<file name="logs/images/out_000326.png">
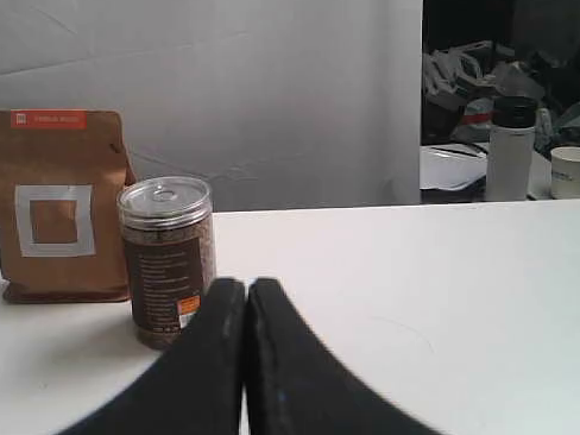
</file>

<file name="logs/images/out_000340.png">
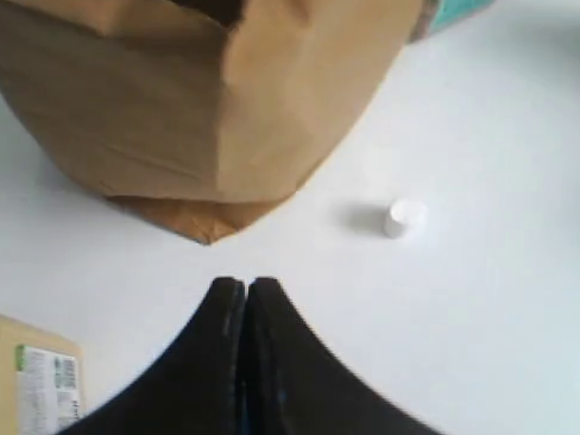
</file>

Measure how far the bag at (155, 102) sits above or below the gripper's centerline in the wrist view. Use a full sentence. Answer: Aligning the fingers with the bag at (155, 102), as seen in the wrist camera, takes a vertical move of 3.2 centimeters up.
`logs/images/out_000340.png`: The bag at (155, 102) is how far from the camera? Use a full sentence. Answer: From where the picture was taken, the bag at (155, 102) is about 19.3 centimeters away.
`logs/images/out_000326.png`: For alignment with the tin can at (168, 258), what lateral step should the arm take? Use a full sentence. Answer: For the fingers to line up with the tin can at (168, 258), the hand should shift 5.2 centimeters left.
